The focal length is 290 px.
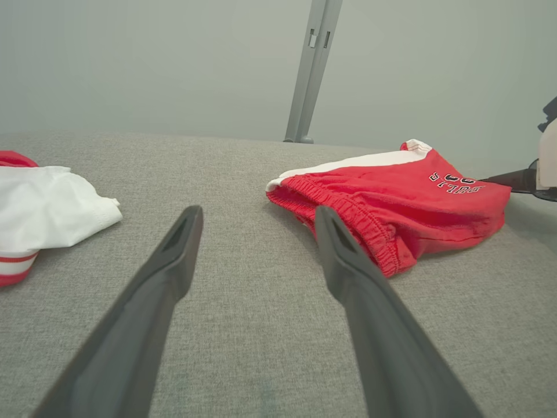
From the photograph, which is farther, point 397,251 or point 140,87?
point 140,87

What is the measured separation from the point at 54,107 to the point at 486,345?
2.714 feet

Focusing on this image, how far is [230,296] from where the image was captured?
19.9 centimetres

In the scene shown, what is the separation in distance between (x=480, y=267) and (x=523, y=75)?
0.856 metres

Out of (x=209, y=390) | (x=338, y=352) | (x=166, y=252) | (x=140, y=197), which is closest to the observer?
(x=166, y=252)

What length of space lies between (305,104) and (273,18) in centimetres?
21.4

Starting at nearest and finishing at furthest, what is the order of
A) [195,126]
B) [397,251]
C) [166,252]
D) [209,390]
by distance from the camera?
[166,252]
[209,390]
[397,251]
[195,126]

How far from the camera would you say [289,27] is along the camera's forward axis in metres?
0.612

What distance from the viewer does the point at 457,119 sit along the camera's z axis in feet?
2.831

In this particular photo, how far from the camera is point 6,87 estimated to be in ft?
1.760

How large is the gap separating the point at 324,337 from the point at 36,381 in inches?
6.64

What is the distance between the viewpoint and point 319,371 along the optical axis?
0.176 m

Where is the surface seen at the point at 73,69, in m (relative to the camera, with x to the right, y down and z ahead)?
(-0.442, -0.302, 0.553)

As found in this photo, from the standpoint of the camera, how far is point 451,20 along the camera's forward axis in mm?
686

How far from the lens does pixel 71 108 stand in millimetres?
597

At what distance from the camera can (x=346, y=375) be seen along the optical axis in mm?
177

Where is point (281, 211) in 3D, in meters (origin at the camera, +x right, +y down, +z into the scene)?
(0.002, 0.002, 0.282)

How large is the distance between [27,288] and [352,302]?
0.211 meters

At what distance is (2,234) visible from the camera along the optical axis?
167 mm

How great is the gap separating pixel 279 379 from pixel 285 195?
0.484ft

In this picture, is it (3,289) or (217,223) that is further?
(217,223)

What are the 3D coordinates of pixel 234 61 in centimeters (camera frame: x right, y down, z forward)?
(-9.8, -33.6, 62.5)
